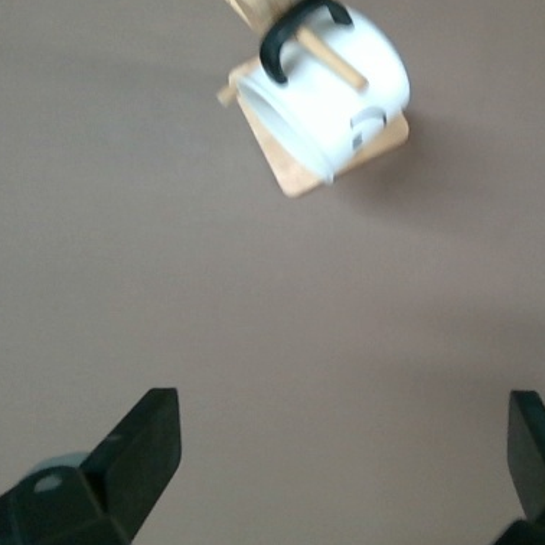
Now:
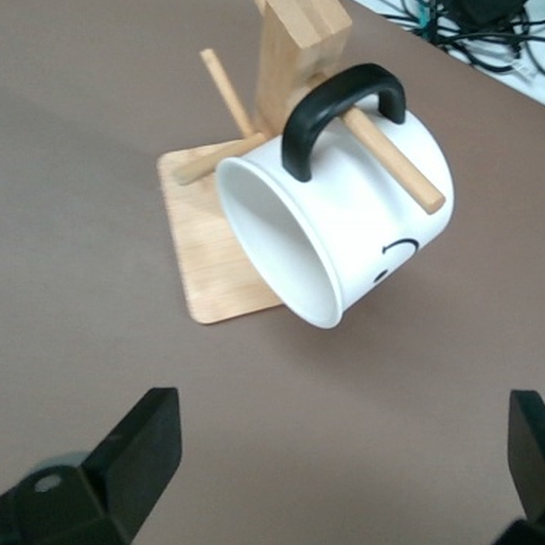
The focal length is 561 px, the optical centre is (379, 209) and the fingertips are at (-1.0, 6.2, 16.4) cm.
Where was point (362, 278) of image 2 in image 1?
[341, 148]
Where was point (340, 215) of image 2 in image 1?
[313, 104]
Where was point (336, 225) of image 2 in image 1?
[312, 111]
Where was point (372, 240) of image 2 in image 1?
[341, 116]
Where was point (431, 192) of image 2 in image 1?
[357, 77]
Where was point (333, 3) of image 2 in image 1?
out of view
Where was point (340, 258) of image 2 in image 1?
[319, 137]
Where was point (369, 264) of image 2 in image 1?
[344, 136]
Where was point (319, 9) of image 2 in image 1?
out of view
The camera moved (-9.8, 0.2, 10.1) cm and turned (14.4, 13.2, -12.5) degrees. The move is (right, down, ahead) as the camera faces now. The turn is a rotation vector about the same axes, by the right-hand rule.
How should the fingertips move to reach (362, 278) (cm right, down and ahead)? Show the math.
In image 1: (341, 148)
Lens distortion: small
Corrected for the turn = (341, 148) rotated by (-14.4, -13.2, 12.5) degrees = (206, 268)
Disparity in x = 206 - 362 = -156 px
Pixels from centre = 206 - 379 = -173 px
Depth = (focal length * move right - pixels from centre * move ahead) / disparity = (561 * (-9.8) - (-173) * 10.1) / (-156) = (-5497.8 - (-1747.3)) / (-156) = -3750.5 / (-156) = 24.0 cm
Right of the camera = (x - centre x) * depth / focal length = (362 - 379) * 24.0 / 561 = -0.7 cm
Down from the camera = (y - centre y) * depth / focal length = (278 - 209) * 24.0 / 561 = 3.0 cm
Offset = (right, down, depth) - fingertips = (-0.7, 3.0, 24.0) - (-1.0, 6.2, 16.4) = (0.3, -3.2, 7.6) cm
Is that point where the fingertips would close? no
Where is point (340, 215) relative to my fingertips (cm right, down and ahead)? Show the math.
In image 1: (313, 104)
Lens distortion: small
Corrected for the turn = (313, 104) rotated by (-14.4, -13.2, 12.5) degrees = (189, 217)
Disparity in x = 189 - 340 = -151 px
Pixels from centre = 189 - 379 = -190 px
Depth = (focal length * move right - pixels from centre * move ahead) / disparity = (561 * (-9.8) - (-190) * 10.1) / (-151) = (-5497.8 - (-1919)) / (-151) = -3578.8 / (-151) = 23.7 cm
Right of the camera = (x - centre x) * depth / focal length = (340 - 379) * 23.7 / 561 = -1.6 cm
Down from the camera = (y - centre y) * depth / focal length = (215 - 209) * 23.7 / 561 = 0.3 cm
Offset = (right, down, depth) - fingertips = (-1.6, 0.3, 23.7) - (-1.0, 6.2, 16.4) = (-0.6, -5.9, 7.3) cm
Is that point where the fingertips would close? no
